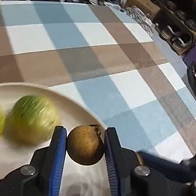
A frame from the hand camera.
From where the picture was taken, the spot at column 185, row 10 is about 1497 millimeters away.
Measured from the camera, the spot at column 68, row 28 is 366 millimeters away.
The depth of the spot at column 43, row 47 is 308 millimeters.
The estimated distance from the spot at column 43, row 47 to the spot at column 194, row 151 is 321 millimeters.
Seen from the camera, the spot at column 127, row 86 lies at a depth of 339 millimeters.
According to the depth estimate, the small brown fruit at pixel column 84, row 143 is 124 millimeters from the camera.
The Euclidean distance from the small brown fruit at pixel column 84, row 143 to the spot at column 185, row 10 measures 1759 millimeters.
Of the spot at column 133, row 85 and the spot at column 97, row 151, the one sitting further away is the spot at column 133, row 85.
